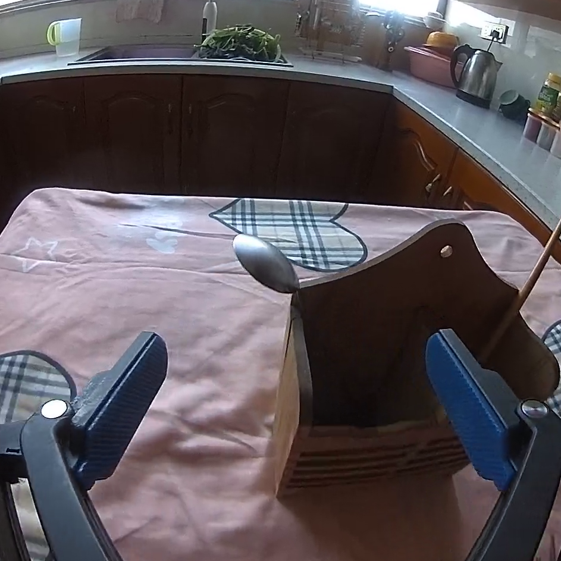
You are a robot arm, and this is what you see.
1. Would the metal spoon near (259, 258) have to shift right in the image to move horizontally toward the chopstick near (513, 309)?
yes
2. If this photo were flipped top-to-bottom, which side of the metal spoon near (259, 258) would the wooden caddy near (368, 328) be on: right or left?
right
3. Scanning the image column by column from left to right, which do you reach first, the chopstick near (513, 309) or the wooden caddy near (368, 328)?
the wooden caddy
